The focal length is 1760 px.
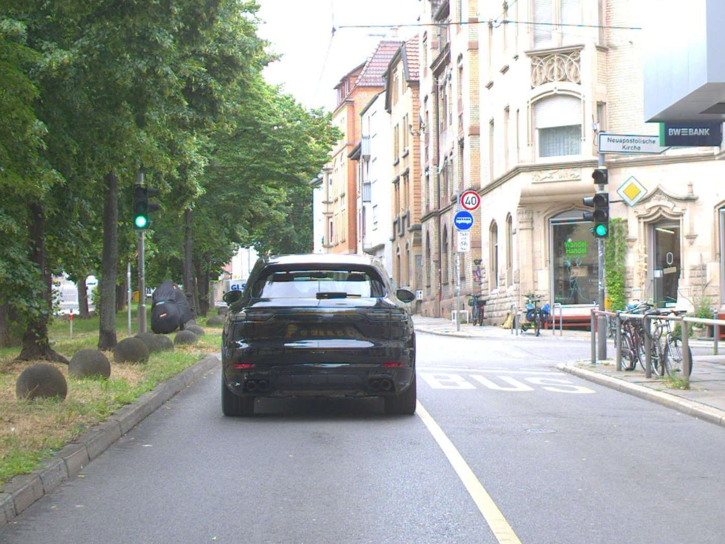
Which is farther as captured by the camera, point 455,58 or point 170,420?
point 455,58

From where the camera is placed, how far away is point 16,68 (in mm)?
17137

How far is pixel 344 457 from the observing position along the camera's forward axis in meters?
14.1

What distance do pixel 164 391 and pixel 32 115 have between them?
397 centimetres

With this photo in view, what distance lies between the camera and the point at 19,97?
17.2 meters

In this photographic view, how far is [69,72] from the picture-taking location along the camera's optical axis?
67.4 feet

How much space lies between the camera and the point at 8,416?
591 inches

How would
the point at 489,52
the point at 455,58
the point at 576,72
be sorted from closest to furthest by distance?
the point at 576,72, the point at 489,52, the point at 455,58

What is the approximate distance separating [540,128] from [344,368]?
37060mm

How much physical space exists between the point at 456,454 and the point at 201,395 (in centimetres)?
722

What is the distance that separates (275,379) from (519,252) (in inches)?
1597

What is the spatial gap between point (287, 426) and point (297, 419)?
82 cm

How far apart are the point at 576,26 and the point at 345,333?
37029mm

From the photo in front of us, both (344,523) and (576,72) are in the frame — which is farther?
(576,72)

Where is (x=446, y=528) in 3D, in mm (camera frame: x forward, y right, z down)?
(10311, 490, 1494)

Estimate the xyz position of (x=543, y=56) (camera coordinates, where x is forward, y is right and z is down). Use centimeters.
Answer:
(5295, 544, -646)

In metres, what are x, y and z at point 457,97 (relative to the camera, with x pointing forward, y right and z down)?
(76.73, 4.16, -7.59)

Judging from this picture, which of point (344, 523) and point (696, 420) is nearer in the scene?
point (344, 523)

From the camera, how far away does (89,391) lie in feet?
60.0

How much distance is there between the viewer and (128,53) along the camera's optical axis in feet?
71.6

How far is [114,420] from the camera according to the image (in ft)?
51.3

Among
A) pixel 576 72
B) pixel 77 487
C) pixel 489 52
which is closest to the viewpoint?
pixel 77 487

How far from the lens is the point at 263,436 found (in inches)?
621
